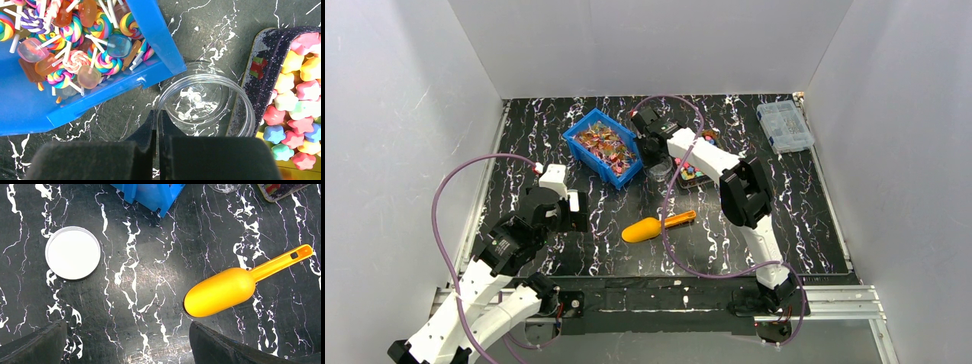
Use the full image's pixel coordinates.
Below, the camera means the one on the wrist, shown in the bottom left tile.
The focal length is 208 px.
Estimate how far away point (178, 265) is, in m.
0.35
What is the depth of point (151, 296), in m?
0.34
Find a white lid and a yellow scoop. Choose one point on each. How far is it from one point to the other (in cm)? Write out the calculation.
White lid: at (73, 253), depth ≈ 33.0 cm
Yellow scoop: at (228, 286), depth ≈ 31.5 cm
Offset across the image ≈ 24.7 cm
Depth offset = 33.0 − 31.5 = 1.5 cm
Straight-line distance = √(offset across the image² + depth offset²) = √(24.7² + 1.5²) = 24.7 cm
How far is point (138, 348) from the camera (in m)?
0.33
